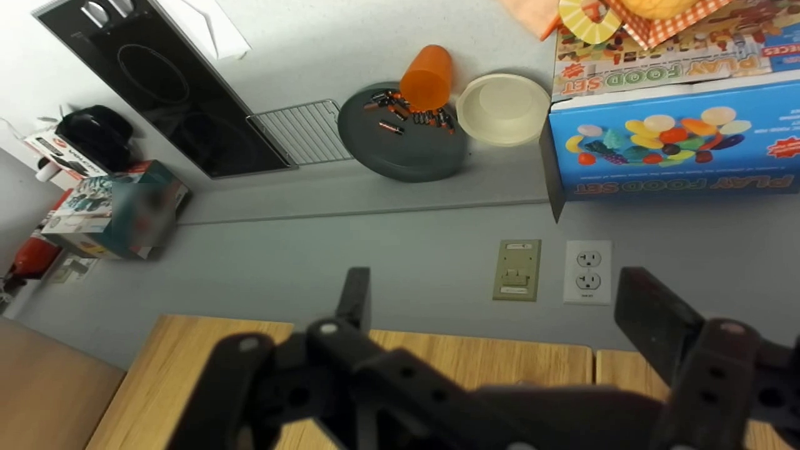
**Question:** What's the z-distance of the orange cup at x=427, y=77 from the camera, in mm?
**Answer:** approximately 685 millimeters

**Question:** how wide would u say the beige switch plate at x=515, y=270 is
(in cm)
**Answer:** approximately 7.0 centimeters

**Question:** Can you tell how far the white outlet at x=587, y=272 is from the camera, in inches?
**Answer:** approximately 28.0 inches

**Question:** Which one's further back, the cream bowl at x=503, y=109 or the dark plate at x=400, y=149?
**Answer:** the dark plate

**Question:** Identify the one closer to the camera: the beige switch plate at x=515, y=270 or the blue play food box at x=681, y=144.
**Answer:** the blue play food box

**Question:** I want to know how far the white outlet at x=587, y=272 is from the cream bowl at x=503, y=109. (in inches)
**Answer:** approximately 12.2 inches

